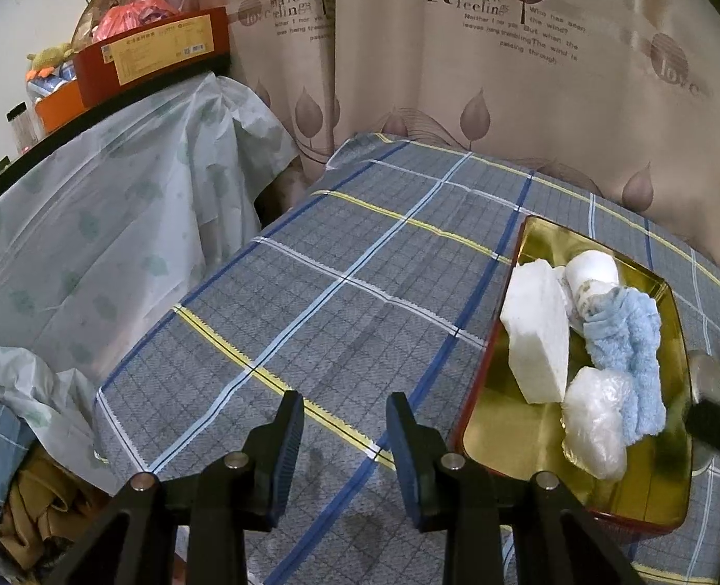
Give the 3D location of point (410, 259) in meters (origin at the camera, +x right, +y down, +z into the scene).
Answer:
(0.046, -0.030, 0.288)

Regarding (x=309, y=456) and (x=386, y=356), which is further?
(x=386, y=356)

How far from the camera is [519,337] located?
16.0 centimetres

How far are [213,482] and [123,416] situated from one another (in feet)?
0.62

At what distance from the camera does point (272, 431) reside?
0.291 feet

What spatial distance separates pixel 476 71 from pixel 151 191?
63.0 centimetres

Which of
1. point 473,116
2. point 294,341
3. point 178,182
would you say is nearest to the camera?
point 294,341

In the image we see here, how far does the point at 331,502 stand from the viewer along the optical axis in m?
0.15

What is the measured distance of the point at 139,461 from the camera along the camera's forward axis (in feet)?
0.51

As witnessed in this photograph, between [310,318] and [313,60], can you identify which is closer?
[310,318]

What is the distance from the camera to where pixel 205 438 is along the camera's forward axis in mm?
172

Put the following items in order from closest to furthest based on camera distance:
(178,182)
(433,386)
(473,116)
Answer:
(433,386) < (473,116) < (178,182)

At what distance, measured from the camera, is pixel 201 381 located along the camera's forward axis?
0.663 feet

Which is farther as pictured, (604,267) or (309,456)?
(604,267)

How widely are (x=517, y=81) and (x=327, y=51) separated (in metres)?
0.28

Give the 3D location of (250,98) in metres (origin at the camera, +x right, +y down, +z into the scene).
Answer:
(-0.244, -0.456, 0.609)

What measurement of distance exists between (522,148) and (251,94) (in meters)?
0.58

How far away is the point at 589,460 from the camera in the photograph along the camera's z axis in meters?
0.13

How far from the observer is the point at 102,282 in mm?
491

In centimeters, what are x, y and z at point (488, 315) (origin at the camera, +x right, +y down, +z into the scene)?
(10.4, 1.7, 24.2)

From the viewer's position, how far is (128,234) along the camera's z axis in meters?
0.51

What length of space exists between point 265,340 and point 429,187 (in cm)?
27.7

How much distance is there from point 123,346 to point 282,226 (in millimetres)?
519
